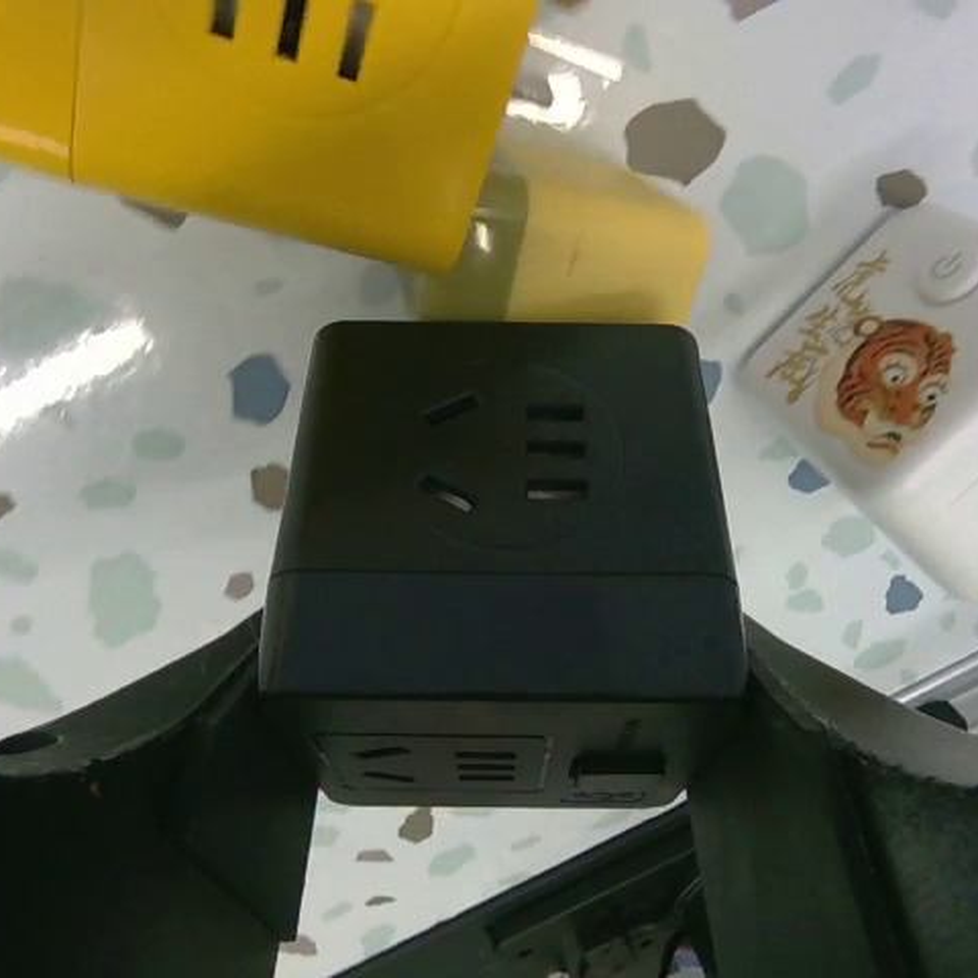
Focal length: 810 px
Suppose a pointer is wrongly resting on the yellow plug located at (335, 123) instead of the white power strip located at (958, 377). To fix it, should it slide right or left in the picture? right
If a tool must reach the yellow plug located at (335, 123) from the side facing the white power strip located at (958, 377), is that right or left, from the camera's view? right
